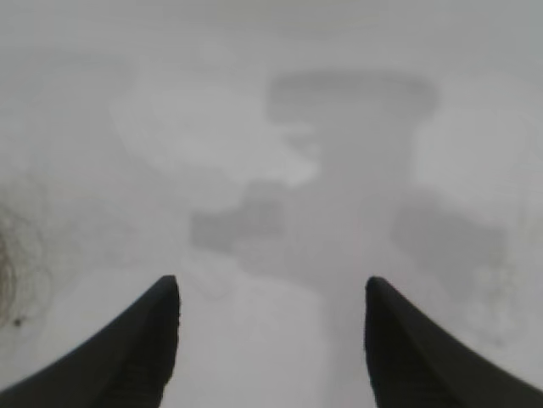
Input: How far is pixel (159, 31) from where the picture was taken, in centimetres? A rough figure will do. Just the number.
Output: 24
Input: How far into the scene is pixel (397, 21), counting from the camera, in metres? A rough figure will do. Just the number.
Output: 0.22
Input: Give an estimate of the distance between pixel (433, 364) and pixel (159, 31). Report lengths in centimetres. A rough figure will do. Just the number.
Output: 22
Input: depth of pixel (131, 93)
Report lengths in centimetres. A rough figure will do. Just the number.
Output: 24
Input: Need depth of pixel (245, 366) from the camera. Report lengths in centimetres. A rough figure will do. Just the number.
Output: 25
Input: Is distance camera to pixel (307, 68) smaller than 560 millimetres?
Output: Yes
